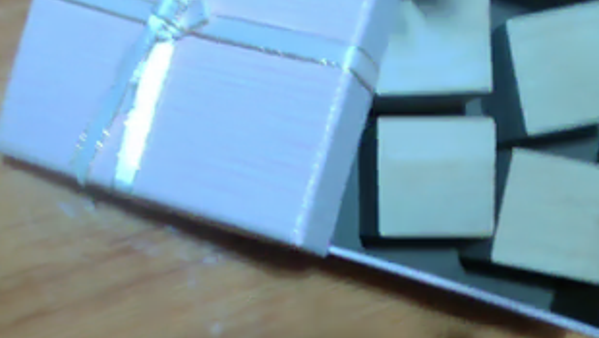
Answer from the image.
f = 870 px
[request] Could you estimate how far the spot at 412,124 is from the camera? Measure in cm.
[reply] 37.7 centimetres
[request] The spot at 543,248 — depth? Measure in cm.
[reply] 37.9 centimetres
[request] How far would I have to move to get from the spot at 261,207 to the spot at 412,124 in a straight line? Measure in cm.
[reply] 8.8 centimetres
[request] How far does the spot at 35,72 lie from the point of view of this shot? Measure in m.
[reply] 0.366 metres
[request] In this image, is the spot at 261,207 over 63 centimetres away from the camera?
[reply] No
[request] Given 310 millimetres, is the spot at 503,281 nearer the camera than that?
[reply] No
